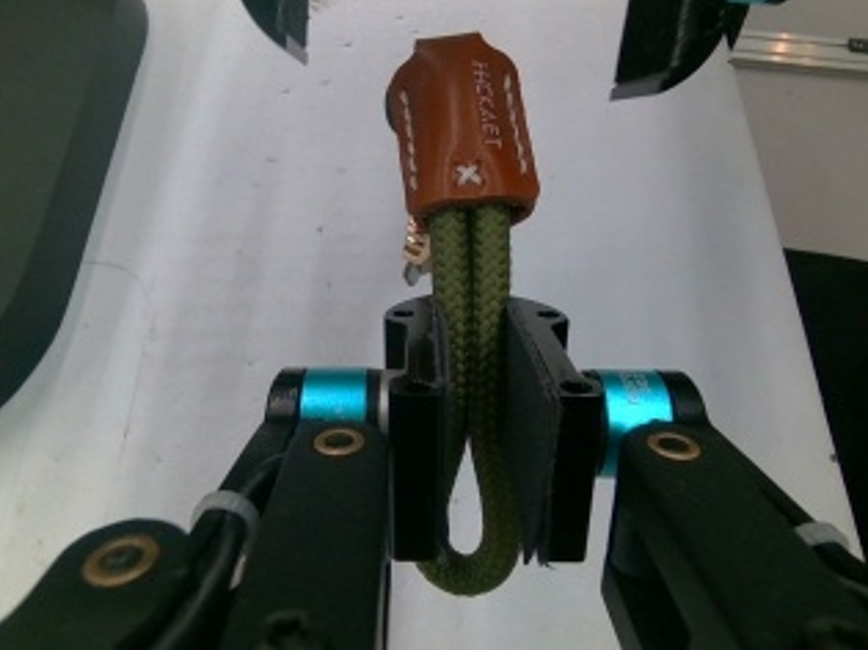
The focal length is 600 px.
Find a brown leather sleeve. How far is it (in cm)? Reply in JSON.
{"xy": [450, 97], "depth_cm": 9.1}
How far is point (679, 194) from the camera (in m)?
0.26
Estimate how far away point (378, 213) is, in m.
0.26
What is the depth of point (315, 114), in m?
0.28
